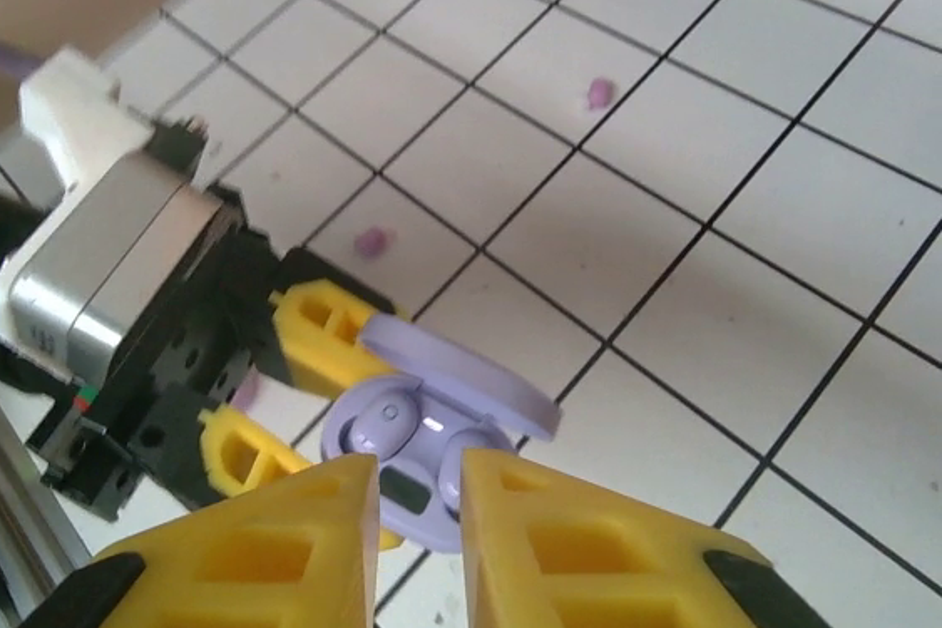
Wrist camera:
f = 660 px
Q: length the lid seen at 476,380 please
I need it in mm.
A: I make the lid seen at 476,380 about 56 millimeters.
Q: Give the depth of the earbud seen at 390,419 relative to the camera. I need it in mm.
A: It's roughly 185 millimeters from the lens.
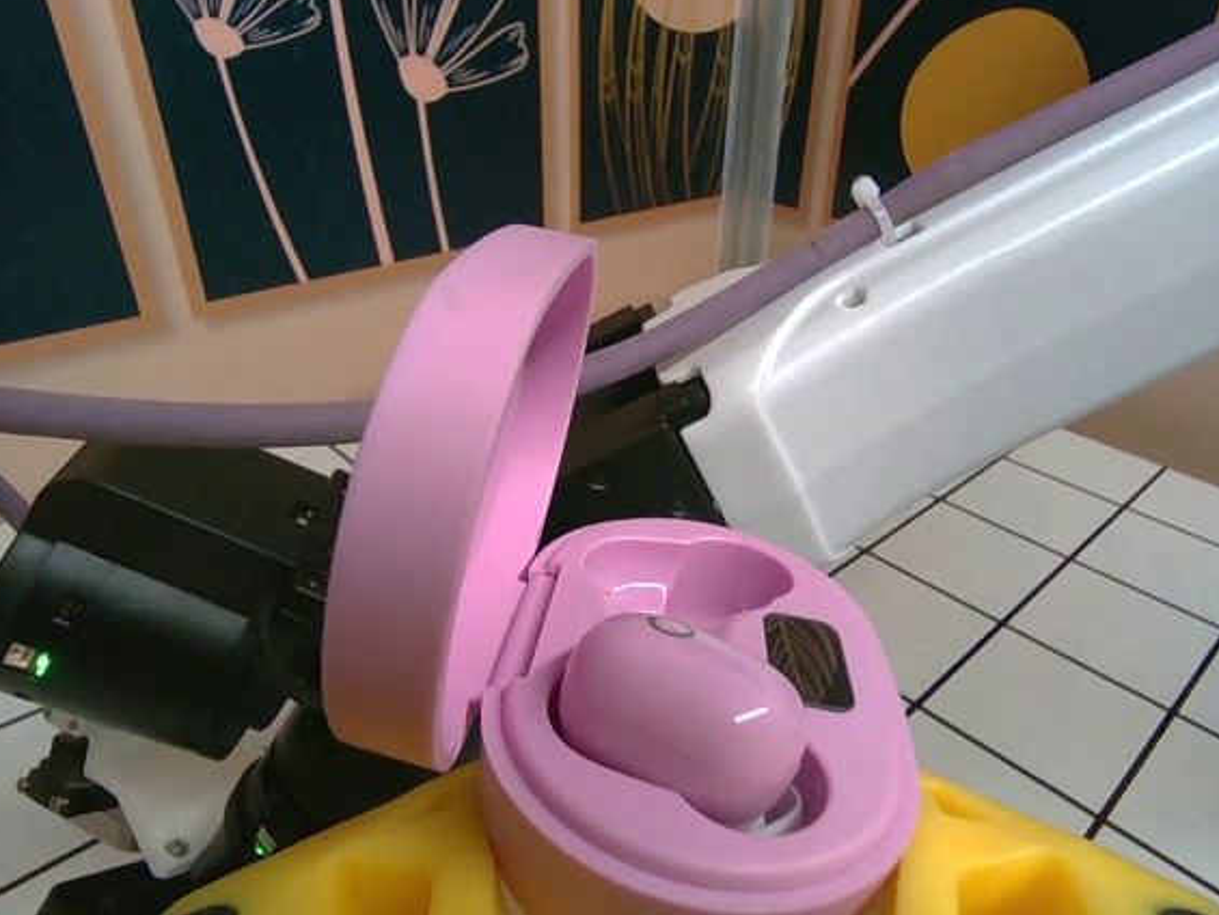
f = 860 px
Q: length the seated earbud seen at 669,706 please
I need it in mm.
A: I make the seated earbud seen at 669,706 about 21 millimeters.
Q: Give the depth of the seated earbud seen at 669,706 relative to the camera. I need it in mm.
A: It's roughly 68 millimeters from the lens.
